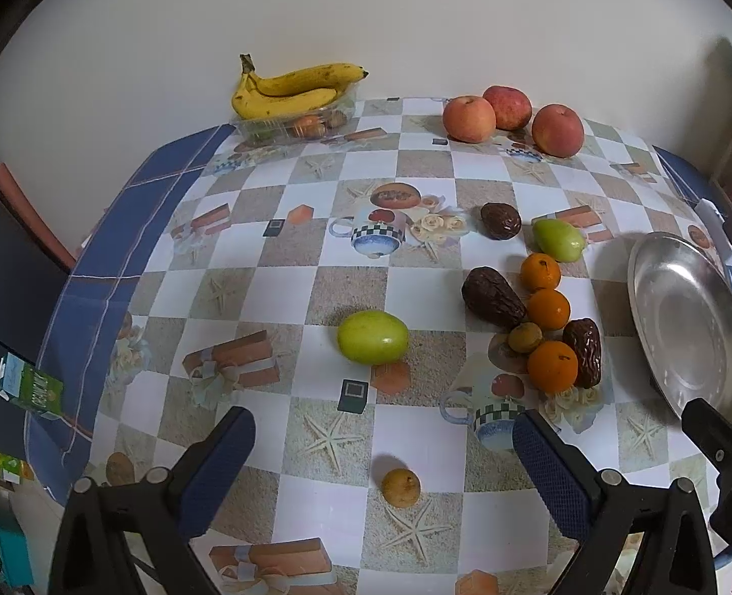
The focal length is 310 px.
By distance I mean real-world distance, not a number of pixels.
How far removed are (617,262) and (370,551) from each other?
13.95 inches

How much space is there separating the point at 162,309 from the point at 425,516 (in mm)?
326

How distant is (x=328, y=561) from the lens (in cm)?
15.7

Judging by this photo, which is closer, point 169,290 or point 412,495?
point 412,495

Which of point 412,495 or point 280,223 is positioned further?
point 280,223

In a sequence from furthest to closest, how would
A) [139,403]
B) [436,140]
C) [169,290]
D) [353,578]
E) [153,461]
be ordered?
[436,140] > [169,290] > [139,403] > [153,461] > [353,578]

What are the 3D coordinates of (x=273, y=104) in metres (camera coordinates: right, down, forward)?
(-0.141, -0.288, 0.385)

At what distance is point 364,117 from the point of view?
0.445 meters

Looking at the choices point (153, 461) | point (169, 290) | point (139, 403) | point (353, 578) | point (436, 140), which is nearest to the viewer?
point (353, 578)

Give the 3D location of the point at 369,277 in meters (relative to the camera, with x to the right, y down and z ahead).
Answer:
(0.003, -0.018, 0.278)

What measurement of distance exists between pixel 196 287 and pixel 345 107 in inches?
12.73

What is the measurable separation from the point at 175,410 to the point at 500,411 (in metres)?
0.277

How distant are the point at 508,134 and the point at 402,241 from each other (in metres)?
0.278

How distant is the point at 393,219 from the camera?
0.309 meters

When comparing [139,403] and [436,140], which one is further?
[436,140]

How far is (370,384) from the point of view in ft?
0.742

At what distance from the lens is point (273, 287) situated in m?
0.287

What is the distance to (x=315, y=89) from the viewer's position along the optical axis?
1.272 feet

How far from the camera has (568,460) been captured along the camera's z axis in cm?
6.7

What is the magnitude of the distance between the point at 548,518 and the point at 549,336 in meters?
0.145

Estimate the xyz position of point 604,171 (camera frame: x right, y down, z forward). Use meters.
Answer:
(0.341, -0.192, 0.324)

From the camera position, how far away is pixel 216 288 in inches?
11.67

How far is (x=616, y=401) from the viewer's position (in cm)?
18.5
